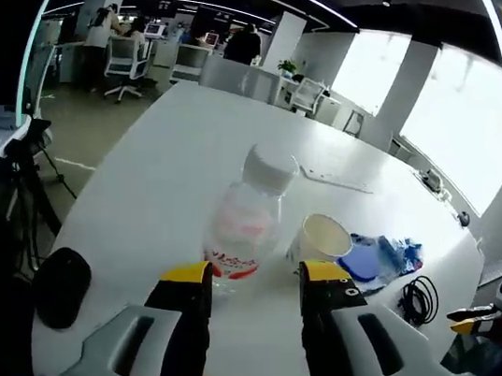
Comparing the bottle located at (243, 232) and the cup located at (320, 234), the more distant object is the cup.
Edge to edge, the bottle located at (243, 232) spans 1.8 inches.
